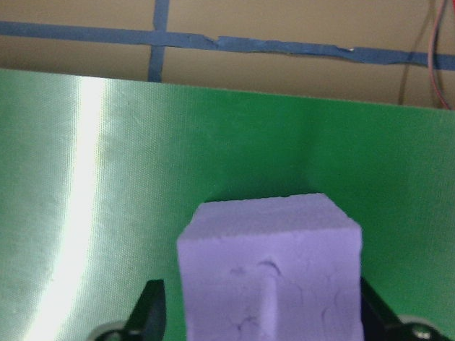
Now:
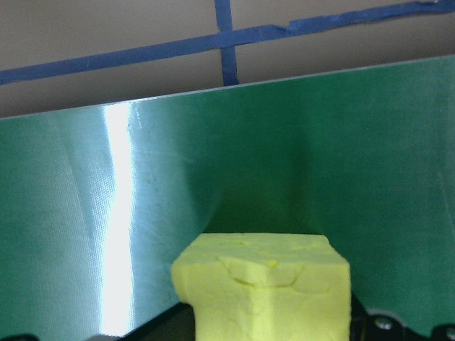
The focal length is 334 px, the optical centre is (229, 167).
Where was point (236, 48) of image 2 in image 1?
[166, 48]
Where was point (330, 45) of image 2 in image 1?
[251, 66]
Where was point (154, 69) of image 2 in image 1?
[86, 50]
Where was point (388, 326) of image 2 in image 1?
on the gripper
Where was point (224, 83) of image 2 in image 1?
[149, 79]
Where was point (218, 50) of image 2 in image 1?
[149, 47]
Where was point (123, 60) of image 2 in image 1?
[59, 34]
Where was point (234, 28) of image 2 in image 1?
[167, 30]
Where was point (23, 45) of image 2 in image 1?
out of view
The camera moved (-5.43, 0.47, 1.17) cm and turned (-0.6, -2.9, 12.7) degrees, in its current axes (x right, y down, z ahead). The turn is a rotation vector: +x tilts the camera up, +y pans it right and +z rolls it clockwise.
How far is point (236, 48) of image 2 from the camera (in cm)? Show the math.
Match in image 1: (166, 48)
Lens distortion: small
With the camera's turn undone = (166, 48) rotated by (0.6, 2.9, -12.7) degrees = (158, 60)
Parallax in x = 158 - 236 = -78 px
Pixels from centre = 158 - 229 = -71 px
Depth = (focal length * move right - pixels from centre * move ahead) / parallax = (334 * (-5.43) - (-71) * 1.17) / (-78) = (-1813.62 - (-83.07)) / (-78) = -1730.55 / (-78) = 22.2 cm
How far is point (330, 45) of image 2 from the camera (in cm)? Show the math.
Match in image 1: (251, 66)
Lens distortion: small
With the camera's turn undone = (251, 66) rotated by (0.6, 2.9, -12.7) degrees = (245, 58)
Parallax in x = 245 - 330 = -85 px
Pixels from centre = 245 - 229 = 16 px
Depth = (focal length * move right - pixels from centre * move ahead) / parallax = (334 * (-5.43) - 16 * 1.17) / (-85) = (-1813.62 - 18.72) / (-85) = -1832.34 / (-85) = 21.6 cm
